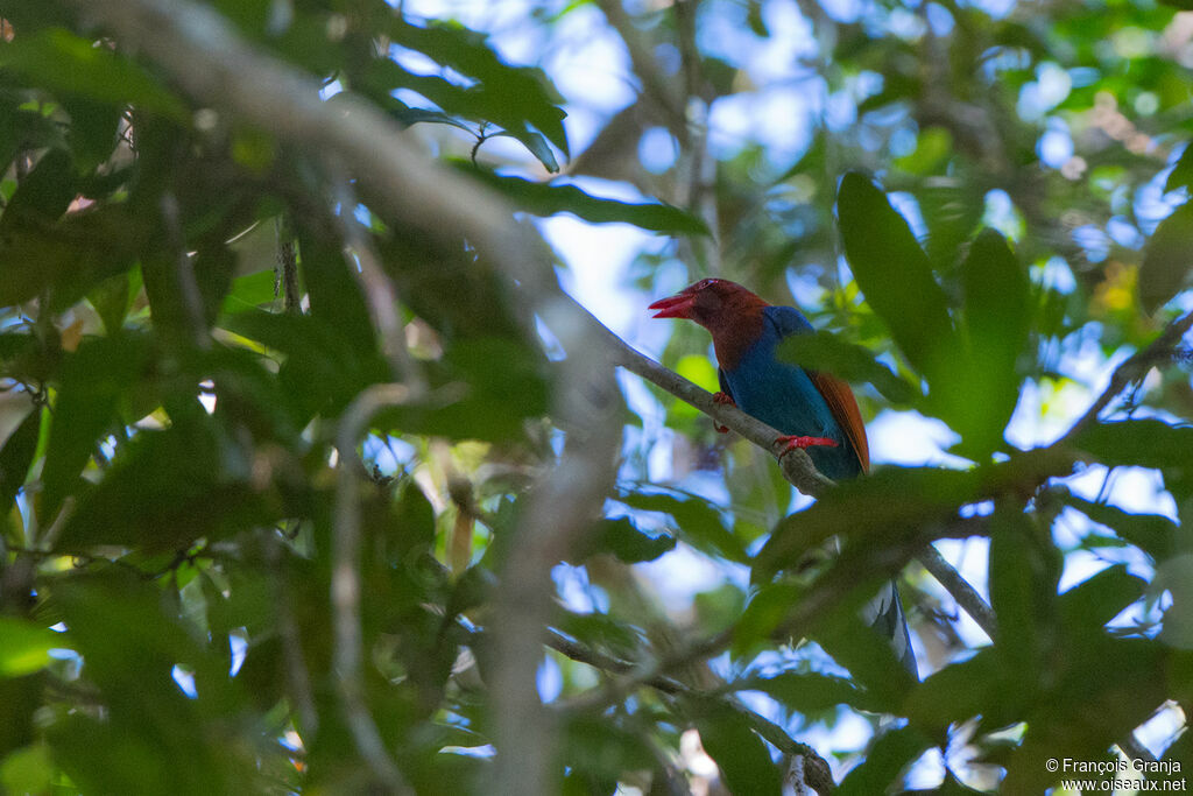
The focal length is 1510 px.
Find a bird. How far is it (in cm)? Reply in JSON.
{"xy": [789, 403], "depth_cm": 134.8}
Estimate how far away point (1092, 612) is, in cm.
80.4
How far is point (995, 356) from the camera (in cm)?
76.0
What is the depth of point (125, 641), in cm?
74.4
